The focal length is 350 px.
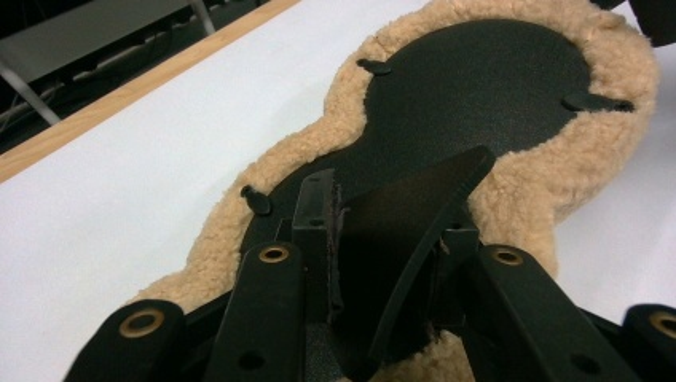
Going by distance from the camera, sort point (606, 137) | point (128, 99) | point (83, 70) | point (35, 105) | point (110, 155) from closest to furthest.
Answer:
point (606, 137) → point (110, 155) → point (128, 99) → point (35, 105) → point (83, 70)

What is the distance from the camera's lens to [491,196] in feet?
0.302

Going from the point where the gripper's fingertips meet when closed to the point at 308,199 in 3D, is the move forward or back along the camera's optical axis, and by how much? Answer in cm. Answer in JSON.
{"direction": "back", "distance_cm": 2.4}

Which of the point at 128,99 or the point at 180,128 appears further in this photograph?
the point at 128,99

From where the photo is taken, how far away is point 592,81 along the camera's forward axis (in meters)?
0.108

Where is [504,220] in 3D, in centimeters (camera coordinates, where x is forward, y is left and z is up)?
(8.8, -4.3, -0.7)

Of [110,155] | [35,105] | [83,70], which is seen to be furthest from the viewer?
[83,70]

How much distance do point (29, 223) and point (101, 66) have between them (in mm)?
1917

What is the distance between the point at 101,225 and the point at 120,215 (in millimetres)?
13

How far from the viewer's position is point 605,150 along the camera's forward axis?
3.61 inches

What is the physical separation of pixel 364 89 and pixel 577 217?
12.4 cm

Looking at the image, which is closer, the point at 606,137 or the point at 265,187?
the point at 606,137

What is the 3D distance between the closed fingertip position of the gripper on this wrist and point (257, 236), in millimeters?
42

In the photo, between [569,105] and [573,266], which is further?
[573,266]

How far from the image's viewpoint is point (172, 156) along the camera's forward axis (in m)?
0.255

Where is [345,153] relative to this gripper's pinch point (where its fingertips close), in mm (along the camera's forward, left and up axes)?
(25, 7, 23)

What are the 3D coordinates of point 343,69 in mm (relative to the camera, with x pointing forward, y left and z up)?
(174, -3, 61)

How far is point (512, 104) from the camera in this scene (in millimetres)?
119

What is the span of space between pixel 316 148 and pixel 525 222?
0.276 feet

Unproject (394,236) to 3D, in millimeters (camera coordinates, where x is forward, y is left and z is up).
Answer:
(78, -13, -10)

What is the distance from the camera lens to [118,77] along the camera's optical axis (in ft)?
5.412

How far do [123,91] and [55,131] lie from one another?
0.238 ft

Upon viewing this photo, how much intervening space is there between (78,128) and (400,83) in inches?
12.33

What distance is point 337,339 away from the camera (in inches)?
3.09

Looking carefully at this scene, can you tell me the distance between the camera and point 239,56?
340 millimetres

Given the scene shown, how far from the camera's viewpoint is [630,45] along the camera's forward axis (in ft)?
0.412

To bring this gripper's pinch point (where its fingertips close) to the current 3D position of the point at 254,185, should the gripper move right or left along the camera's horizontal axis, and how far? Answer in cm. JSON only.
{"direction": "left", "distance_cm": 4.5}
